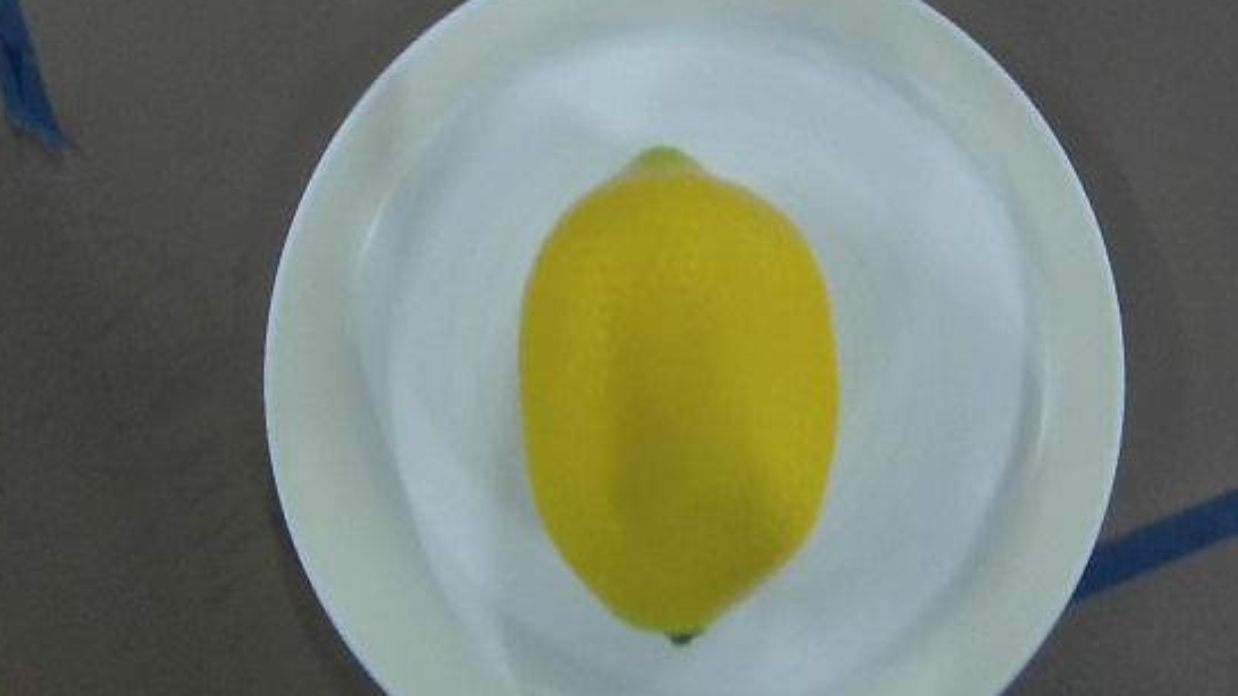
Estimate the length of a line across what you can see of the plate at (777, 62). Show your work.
Real span ≈ 18.9 cm
Edge pixels: (267, 334), (1120, 334)
Span in the image = 1120 - 267 = 853 px
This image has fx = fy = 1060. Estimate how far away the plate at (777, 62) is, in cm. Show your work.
Distance = focal length × real span / span in the image = 1060 × 18.9 / 853 = 23.5 cm
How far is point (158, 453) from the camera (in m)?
0.24
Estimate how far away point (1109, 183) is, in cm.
25.7
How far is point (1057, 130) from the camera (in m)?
0.26
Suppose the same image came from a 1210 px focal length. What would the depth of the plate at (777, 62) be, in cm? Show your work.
Distance = focal length × real span / span in the image = 1210 × 18.9 / 853 = 26.8 cm
